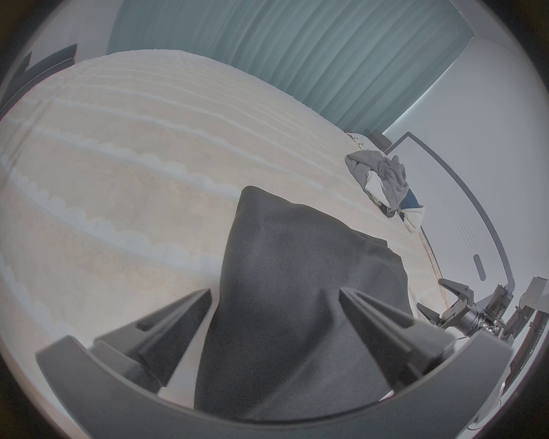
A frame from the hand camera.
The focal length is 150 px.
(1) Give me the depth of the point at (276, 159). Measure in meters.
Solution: 0.221
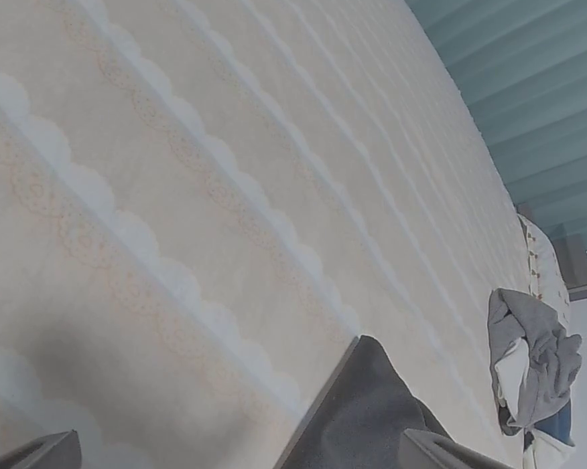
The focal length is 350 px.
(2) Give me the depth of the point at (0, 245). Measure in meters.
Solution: 0.098
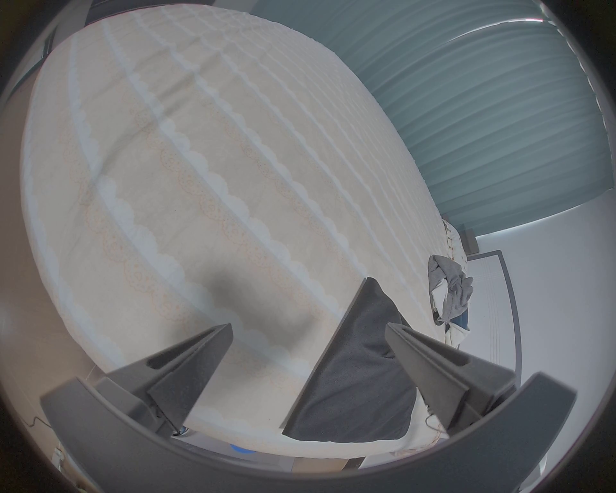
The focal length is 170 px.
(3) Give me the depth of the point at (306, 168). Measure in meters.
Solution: 0.211
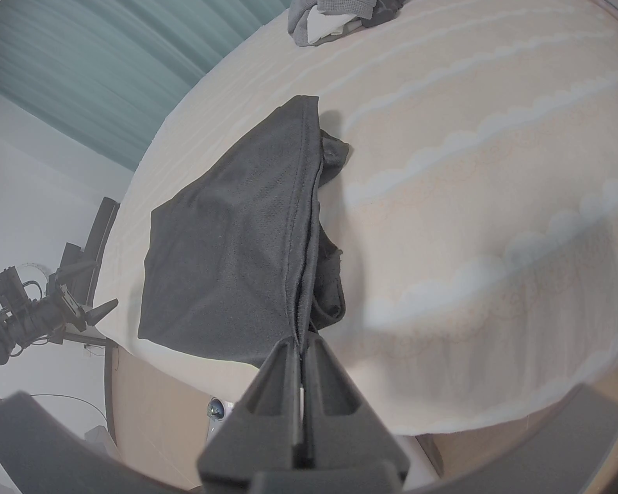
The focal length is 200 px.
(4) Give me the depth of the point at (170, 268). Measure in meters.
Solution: 0.199
